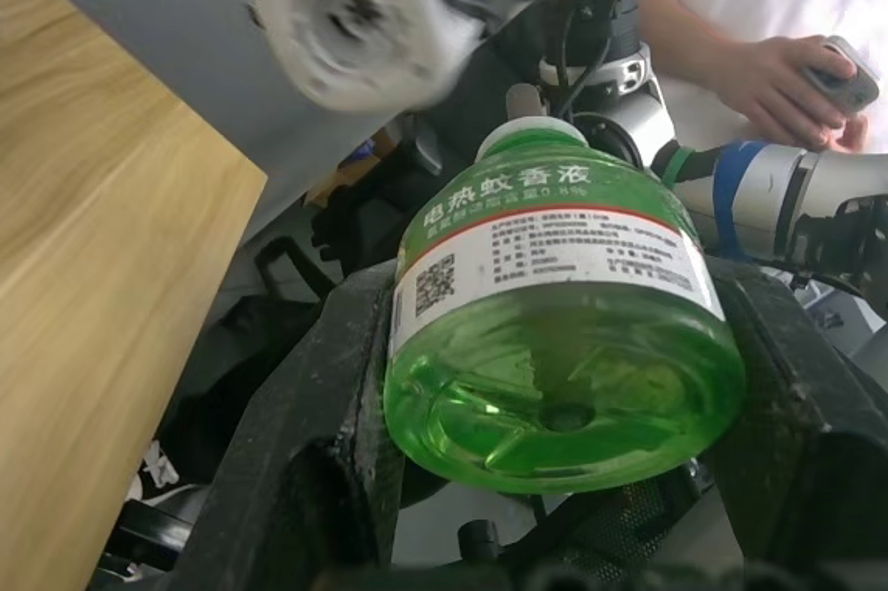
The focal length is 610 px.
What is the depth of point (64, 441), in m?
0.289
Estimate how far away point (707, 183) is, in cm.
34.8
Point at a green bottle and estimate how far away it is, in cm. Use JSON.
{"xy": [564, 357], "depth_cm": 6.4}
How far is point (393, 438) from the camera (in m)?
0.070
